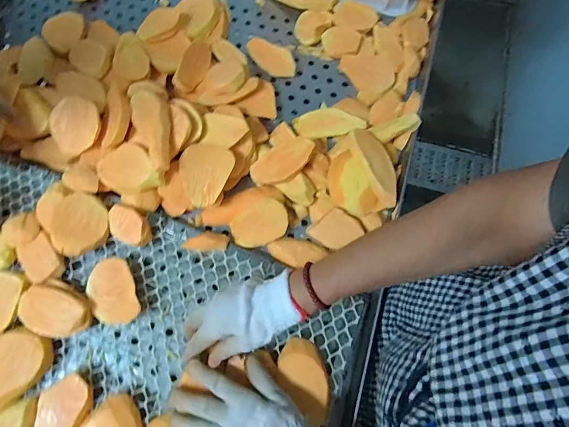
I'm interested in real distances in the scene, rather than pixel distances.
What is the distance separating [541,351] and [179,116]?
18.51 inches

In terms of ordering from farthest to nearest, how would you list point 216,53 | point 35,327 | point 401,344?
1. point 216,53
2. point 35,327
3. point 401,344

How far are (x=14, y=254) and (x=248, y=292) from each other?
1.148 feet

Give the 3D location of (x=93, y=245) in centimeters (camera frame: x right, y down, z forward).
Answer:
(-27.0, 4.5, 49.9)

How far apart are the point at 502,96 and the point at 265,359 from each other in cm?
145.1

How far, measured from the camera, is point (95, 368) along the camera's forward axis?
479mm

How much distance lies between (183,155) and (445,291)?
1.230 feet

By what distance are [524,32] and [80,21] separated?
1.46 metres

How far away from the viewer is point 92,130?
0.52 m

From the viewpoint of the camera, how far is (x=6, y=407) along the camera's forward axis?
44.5cm

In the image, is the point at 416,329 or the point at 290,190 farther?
the point at 290,190

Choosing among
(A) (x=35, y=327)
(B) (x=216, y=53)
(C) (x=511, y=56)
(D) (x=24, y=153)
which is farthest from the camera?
(C) (x=511, y=56)

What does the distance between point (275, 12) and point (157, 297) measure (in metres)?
0.54

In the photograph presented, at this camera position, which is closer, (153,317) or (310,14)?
(153,317)

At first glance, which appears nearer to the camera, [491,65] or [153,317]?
[153,317]

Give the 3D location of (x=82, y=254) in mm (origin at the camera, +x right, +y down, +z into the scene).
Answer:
(-288, 58, 502)

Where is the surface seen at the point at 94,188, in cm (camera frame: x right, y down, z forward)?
(-27.4, -3.7, 50.4)

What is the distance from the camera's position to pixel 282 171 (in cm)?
54.2

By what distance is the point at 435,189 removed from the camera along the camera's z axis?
1433 millimetres

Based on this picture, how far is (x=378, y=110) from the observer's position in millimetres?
602

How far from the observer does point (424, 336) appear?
1.306 ft

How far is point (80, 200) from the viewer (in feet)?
1.66

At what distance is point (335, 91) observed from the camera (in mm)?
633
